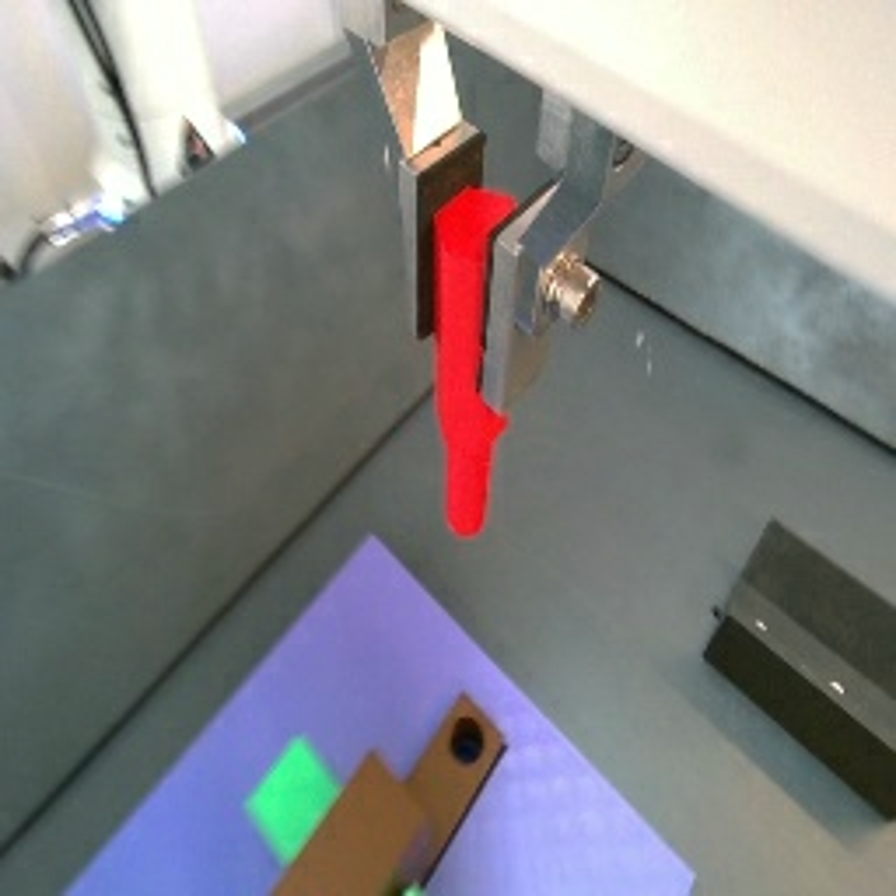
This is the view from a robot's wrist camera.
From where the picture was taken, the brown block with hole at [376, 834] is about 0.21 metres away.
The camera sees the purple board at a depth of 0.32 metres.
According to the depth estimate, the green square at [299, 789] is 0.24 metres from the camera.
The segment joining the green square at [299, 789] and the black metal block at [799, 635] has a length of 0.34 metres.
